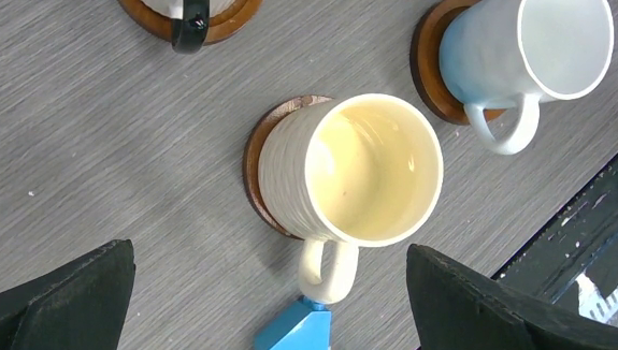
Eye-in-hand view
distance from camera to the cream cup at pixel (369, 170) (centimetres) = 35.5
the white cup at pixel (535, 35) z distance from camera (centimetres) = 37.3
point (46, 10) depth (from camera) (centimetres) = 29.0
deeper object, point (115, 266) vs point (529, 22) = point (529, 22)
point (45, 60) range from camera (centimetres) = 29.0
range to point (202, 161) (centimetres) = 33.0
point (299, 163) camera range (centimetres) = 26.5
point (228, 15) range from camera (centimetres) = 32.5
